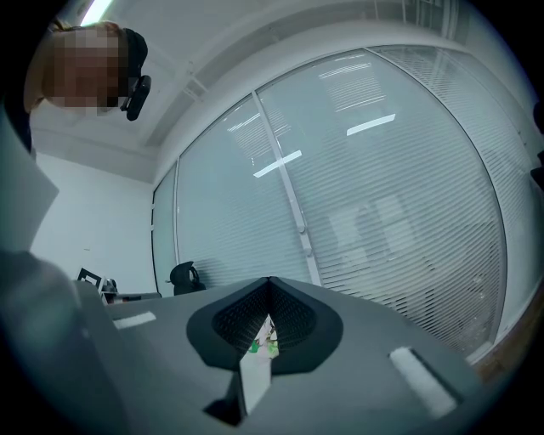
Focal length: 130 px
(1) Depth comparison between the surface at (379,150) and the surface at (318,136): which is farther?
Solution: the surface at (318,136)
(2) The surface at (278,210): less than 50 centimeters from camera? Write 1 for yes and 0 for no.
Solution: 0
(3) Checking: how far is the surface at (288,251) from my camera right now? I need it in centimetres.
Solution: around 55.5 centimeters
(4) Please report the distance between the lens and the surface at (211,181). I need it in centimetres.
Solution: around 86.6 centimeters
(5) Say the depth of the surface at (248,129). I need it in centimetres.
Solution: around 77.4 centimeters
